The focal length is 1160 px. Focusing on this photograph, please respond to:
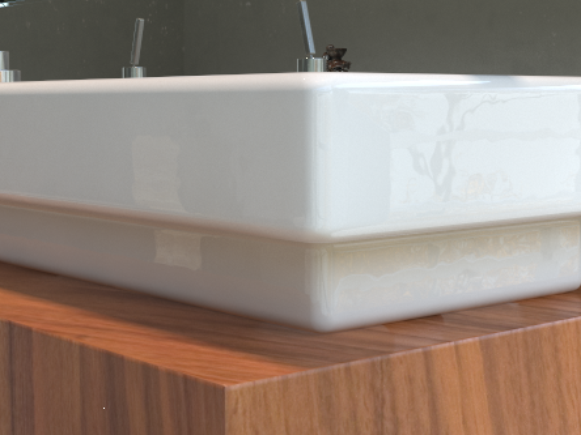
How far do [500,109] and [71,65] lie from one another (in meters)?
0.96

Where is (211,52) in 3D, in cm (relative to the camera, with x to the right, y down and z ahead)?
(-9, -19, 129)

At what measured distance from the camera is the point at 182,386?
574 millimetres

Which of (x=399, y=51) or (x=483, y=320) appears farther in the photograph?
(x=399, y=51)

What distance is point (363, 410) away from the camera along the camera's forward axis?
0.61 m

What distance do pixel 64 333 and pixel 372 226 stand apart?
0.63 ft

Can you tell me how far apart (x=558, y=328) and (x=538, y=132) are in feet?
0.40

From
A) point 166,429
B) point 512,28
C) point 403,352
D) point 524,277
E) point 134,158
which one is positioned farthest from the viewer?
point 512,28

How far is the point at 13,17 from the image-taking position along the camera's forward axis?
1.63m

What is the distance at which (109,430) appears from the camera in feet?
2.06

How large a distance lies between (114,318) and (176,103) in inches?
5.7

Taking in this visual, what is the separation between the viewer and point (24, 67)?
162 centimetres

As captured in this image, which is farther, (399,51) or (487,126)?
(399,51)

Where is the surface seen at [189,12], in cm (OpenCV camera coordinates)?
(-12, -24, 132)

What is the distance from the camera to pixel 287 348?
25.0 inches

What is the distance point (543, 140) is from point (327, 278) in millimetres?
158

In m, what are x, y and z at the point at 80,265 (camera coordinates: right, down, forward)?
(-0.15, 0.04, 0.85)

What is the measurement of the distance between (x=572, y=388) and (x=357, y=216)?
0.22 m

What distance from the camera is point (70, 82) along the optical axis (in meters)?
0.76

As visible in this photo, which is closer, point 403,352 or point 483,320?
point 403,352

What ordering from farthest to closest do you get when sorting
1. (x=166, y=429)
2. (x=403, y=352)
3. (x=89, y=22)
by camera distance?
(x=89, y=22) > (x=403, y=352) > (x=166, y=429)

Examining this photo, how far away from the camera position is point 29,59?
1607mm

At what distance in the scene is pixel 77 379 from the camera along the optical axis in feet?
2.13
